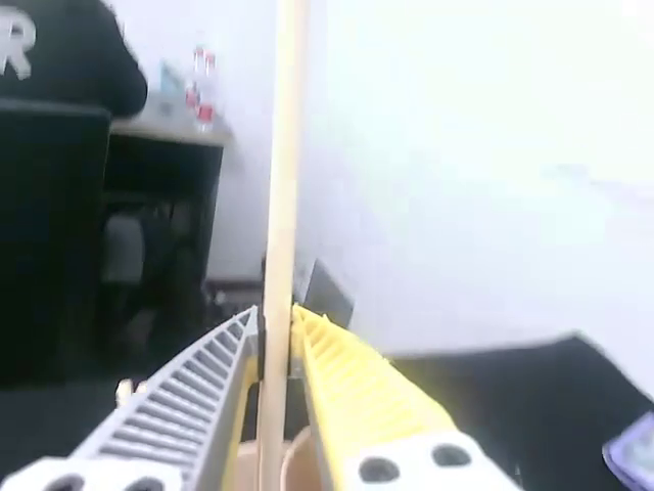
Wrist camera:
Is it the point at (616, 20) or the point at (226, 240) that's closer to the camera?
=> point at (616, 20)
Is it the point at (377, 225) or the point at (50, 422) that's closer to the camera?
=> point at (50, 422)
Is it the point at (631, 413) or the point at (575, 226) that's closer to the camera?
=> point at (631, 413)
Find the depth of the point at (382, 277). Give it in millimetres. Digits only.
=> 1030
